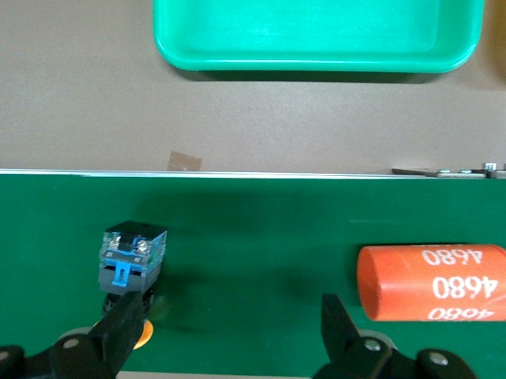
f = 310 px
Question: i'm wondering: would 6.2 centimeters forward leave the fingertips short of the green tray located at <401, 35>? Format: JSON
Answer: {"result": true}

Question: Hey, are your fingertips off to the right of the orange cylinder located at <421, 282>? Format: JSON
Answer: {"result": false}

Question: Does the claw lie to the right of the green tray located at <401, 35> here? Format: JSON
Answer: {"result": false}

